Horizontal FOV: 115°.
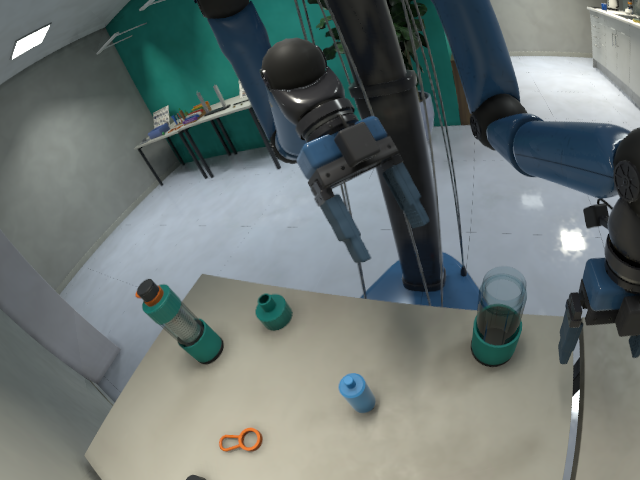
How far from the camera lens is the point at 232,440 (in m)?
0.47

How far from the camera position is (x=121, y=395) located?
617 millimetres

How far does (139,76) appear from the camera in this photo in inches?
143.53

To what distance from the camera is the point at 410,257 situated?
3.618 feet

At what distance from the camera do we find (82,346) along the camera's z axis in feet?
5.48

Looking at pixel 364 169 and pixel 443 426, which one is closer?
pixel 364 169

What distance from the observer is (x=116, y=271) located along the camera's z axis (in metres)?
2.85

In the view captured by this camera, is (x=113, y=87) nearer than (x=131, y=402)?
No

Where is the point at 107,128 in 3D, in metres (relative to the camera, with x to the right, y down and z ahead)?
(-2.948, -1.547, 3.539)

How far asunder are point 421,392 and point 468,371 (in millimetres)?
82

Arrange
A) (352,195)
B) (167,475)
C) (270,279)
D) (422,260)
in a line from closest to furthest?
(167,475) → (422,260) → (270,279) → (352,195)

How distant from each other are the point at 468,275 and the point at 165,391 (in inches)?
44.34

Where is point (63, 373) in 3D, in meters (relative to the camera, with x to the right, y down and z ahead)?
(-1.422, 0.740, 1.247)

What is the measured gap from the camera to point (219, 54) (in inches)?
119.02

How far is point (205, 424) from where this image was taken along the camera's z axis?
0.51 meters

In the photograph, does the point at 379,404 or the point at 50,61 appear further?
the point at 50,61

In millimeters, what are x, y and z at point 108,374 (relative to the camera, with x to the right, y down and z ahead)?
(-1519, 966, 1789)

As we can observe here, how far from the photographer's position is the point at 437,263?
109.5cm

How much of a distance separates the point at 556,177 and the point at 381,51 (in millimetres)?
544

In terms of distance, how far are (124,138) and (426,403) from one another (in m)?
4.80

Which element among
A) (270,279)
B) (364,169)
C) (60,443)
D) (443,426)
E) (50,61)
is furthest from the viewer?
(50,61)

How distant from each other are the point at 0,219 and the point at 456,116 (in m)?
5.05

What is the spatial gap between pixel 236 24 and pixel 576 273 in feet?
5.63
